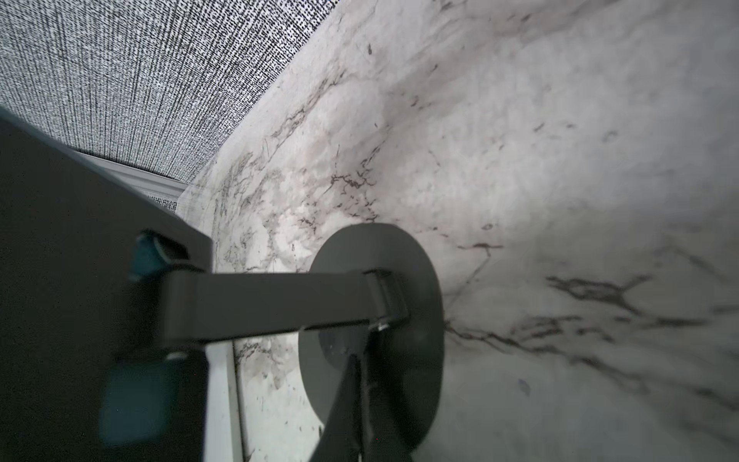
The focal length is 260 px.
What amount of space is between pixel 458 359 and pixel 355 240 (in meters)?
0.06

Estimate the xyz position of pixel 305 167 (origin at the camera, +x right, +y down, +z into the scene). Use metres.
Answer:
(-0.036, -0.034, 0.173)

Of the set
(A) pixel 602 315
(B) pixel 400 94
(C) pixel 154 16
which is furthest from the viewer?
(C) pixel 154 16

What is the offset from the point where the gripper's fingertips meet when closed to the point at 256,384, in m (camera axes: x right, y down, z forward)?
(-0.062, 0.044, 0.066)

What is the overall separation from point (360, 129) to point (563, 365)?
0.12 meters

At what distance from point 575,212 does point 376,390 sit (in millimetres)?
68

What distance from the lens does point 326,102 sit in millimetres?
170

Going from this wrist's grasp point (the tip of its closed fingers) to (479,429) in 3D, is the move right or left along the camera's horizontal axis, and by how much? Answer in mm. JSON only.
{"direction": "right", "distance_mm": 34}

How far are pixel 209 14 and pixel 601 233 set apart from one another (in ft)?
1.13

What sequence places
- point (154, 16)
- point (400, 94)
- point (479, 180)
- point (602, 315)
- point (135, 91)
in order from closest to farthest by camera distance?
point (602, 315) → point (479, 180) → point (400, 94) → point (154, 16) → point (135, 91)

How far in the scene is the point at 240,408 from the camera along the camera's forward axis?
168mm

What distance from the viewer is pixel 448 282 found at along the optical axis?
0.08m

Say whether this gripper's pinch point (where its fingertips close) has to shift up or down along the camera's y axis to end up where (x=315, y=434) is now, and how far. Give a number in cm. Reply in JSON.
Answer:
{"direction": "down", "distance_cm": 3.8}

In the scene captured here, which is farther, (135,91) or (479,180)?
(135,91)

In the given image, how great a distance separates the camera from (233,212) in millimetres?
265

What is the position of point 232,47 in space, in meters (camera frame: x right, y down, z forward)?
(-0.139, -0.180, 0.286)

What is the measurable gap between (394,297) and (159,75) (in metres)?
0.41

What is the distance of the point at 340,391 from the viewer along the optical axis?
0.242 ft

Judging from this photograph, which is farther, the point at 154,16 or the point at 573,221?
the point at 154,16

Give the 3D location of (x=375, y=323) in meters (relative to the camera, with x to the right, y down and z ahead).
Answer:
(0.006, 0.032, 0.086)

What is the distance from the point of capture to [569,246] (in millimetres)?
64

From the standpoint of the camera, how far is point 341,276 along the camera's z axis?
3.34 inches

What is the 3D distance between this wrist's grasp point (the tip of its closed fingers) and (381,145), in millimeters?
90

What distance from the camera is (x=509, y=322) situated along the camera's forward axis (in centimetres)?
7.0

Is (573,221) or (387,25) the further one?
(387,25)

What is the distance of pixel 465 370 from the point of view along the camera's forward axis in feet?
0.25
